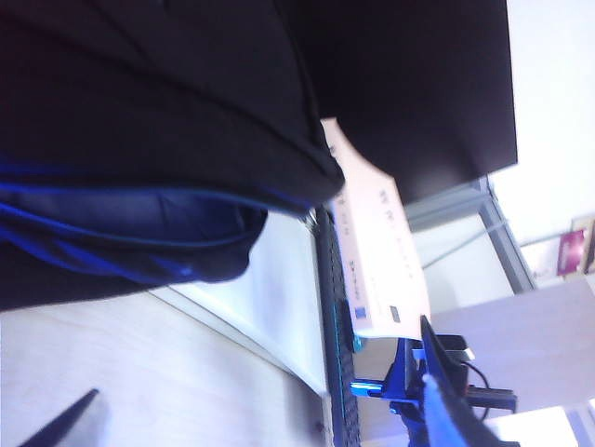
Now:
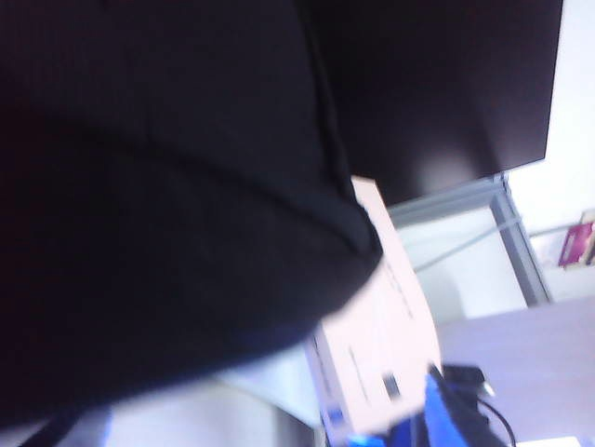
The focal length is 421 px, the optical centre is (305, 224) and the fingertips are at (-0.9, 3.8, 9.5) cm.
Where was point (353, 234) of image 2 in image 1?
[323, 164]
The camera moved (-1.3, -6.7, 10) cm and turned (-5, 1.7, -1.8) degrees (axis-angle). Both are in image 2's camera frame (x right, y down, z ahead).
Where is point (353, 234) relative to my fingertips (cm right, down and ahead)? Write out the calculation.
In image 1: (323, 164)
Lens distortion: small
Without the rotation = (323, 164) rotated by (5, -1.7, 1.8) degrees = (313, 126)
Disparity in y = 126 - 234 = -108 px
Pixels from centre = 126 - 224 = -98 px
Depth = (focal length × move down - pixels from centre × move ahead) / disparity = (421 × (-6.7) - (-98) × 10) / (-108) = (-2820.7 - (-980)) / (-108) = -1840.7 / (-108) = 17.0 cm
Right of the camera = (x - centre x) × depth / focal length = (353 - 305) × 17.0 / 421 = 1.9 cm
Down from the camera = (y - centre y) × depth / focal length = (234 - 224) × 17.0 / 421 = 0.4 cm
From the fingertips = (right, down, depth) - fingertips = (1.9, 0.4, 17.0) - (-0.9, 3.8, 9.5) = (2.8, -3.4, 7.5) cm
Would the fingertips close on that exact spot? no
